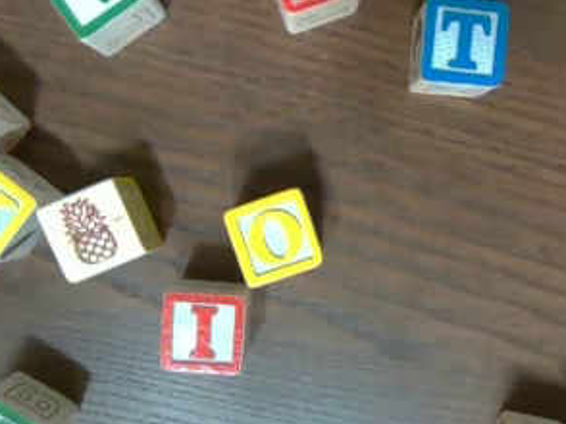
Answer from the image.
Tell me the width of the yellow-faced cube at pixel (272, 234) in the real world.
Approx. 0.029 m
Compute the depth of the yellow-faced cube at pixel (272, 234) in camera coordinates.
Approx. 0.228 m
